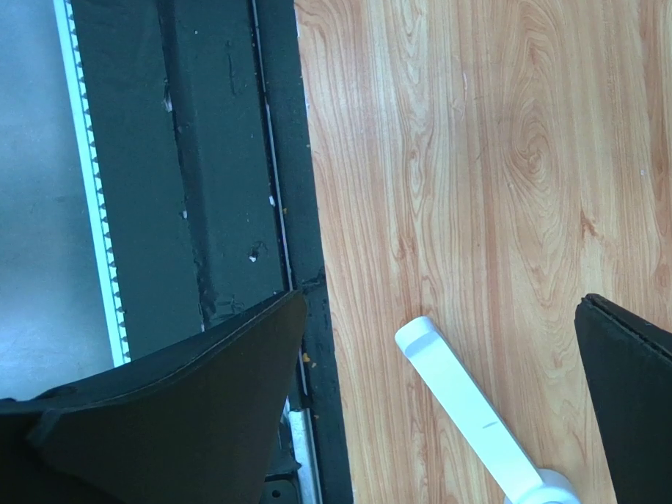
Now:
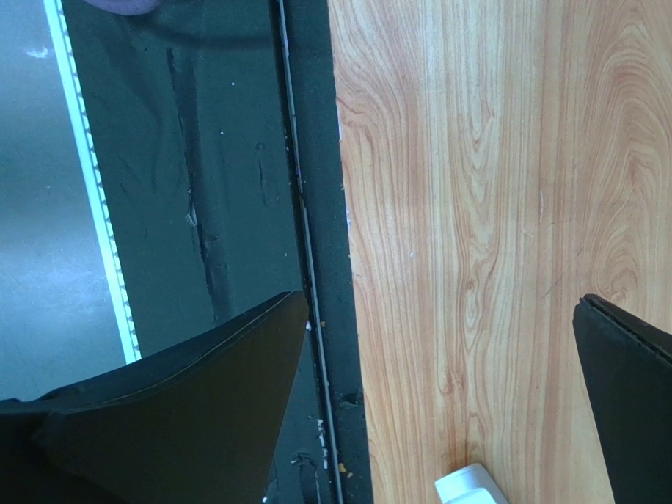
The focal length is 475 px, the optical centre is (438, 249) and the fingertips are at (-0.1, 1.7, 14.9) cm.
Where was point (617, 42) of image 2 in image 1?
out of view
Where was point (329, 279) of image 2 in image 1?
[290, 168]
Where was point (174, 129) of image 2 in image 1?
[154, 26]
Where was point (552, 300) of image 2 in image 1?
[482, 164]
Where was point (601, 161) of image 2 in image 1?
[507, 47]
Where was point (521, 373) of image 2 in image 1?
[463, 232]
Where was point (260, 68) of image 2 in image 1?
out of view
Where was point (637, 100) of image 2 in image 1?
[528, 0]
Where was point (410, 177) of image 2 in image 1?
[357, 65]
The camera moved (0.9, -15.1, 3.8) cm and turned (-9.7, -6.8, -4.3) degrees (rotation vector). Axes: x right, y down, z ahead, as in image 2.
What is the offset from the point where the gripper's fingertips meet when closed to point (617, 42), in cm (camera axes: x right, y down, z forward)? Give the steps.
Same point in image 1: out of view, so can't triangulate
Depth by eye ≈ 25.9 cm
Right of the camera ≈ 9.9 cm
Down from the camera ≈ -11.4 cm
From the fingertips = (right, down, depth) - fingertips = (9.9, -11.4, 25.9) - (-0.1, 1.7, 14.9) = (10.0, -13.1, 11.0) cm
Would the fingertips close on that exact spot? no
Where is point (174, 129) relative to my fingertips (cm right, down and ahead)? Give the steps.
Same point in image 1: (154, 26)
Lens distortion: small
With the camera's turn undone = (154, 26) rotated by (9.7, 6.8, 4.3) degrees = (222, -84)
Shift in y = -84 - 129 = -213 px
Pixels from centre = -84 - 249 = -333 px
Depth = (focal length * move down - pixels from centre * move ahead) / shift = (475 * (-15.1) - (-333) * 3.8) / (-213) = (-7172.5 - (-1265.4)) / (-213) = -5907.1 / (-213) = 27.7 cm
Right of the camera = (x - centre x) * depth / focal length = (174 - 438) * 27.7 / 475 = -15.4 cm
Down from the camera = (y - centre y) * depth / focal length = (129 - 249) * 27.7 / 475 = -7.0 cm
From the fingertips = (right, down, depth) - fingertips = (-15.4, -7.0, 27.7) - (-0.1, 1.7, 14.9) = (-15.3, -8.7, 12.8) cm
Would the fingertips close on that exact spot? no
